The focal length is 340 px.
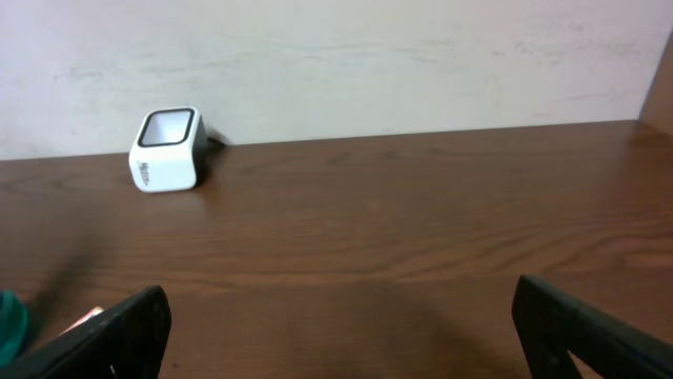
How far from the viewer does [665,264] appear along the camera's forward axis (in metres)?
0.31

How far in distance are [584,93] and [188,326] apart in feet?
2.21

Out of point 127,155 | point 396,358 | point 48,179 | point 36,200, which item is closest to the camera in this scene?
point 396,358

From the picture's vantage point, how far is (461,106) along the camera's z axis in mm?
581

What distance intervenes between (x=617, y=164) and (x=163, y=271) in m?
0.59

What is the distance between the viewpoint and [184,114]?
1.677 feet

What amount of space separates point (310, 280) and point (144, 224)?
0.773ft

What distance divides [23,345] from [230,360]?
0.18m

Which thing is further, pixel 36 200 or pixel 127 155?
pixel 127 155

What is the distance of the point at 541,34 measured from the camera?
1.719ft

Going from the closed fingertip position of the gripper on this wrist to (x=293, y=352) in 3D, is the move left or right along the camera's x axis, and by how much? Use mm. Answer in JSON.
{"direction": "left", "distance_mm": 30}

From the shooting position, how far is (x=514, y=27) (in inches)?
20.44

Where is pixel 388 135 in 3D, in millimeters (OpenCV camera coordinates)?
(98, -93, 604)

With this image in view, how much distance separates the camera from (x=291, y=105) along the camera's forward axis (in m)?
0.58

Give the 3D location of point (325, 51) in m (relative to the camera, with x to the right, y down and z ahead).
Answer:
(-0.012, -0.214, 0.533)

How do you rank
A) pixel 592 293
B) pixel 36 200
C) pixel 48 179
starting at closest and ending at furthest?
pixel 592 293, pixel 36 200, pixel 48 179

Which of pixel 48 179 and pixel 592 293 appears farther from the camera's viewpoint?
pixel 48 179

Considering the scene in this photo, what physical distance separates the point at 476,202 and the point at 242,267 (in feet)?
0.92

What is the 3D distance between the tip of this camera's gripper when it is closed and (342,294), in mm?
218

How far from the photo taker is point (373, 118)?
59.0cm

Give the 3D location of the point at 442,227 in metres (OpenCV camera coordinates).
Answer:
(0.119, 0.044, 0.374)

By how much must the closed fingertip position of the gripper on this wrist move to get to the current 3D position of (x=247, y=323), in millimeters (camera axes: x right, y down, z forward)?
(-71, 78, 189)

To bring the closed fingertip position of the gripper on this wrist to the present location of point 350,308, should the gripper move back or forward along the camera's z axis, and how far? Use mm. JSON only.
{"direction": "forward", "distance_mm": 194}

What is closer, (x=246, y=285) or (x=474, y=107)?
(x=246, y=285)

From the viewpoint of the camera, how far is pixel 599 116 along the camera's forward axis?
0.59 m

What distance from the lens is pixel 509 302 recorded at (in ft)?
0.93

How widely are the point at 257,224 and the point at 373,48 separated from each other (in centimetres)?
32.9
